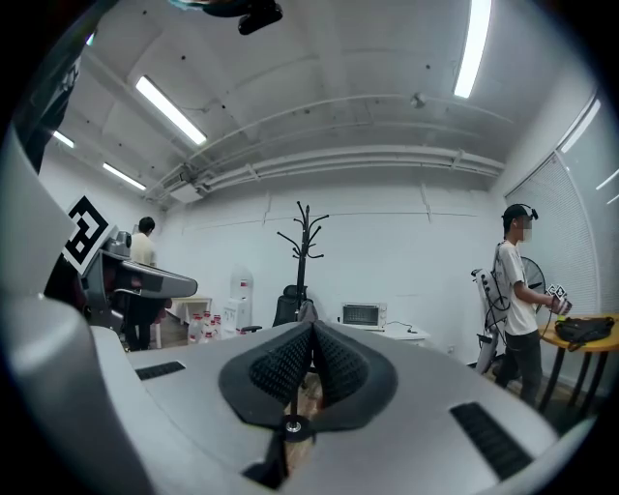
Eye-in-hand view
Does the point at (330, 166) fall at a range of less than 4 feet from the camera? True or false?
False
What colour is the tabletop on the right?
The tabletop on the right is yellow-orange.
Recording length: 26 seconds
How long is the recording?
The recording is 26 seconds long.
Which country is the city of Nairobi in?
Kenya
Which is the more distant of the point at (324, 180) and the point at (407, 240)?
The point at (324, 180), I'd say.
which one is more distant the point at (336, 156) or the coat stand located at (303, 246)
The farther one is the point at (336, 156).
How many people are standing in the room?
Two people
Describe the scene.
A wide-angle view shows a white-walled room with strip lights and pipes across the ceiling. Black and grey gripper parts fill the foreground, with a dark coat stand and a white microwave-like appliance behind them. One person stands on the left with their back turned, and another on the right wears a cap and holds a device.
What's the spatial distance between the point at (330, 166) and the coat stand located at (303, 246) in feet?
Around 5 feet, point to point.
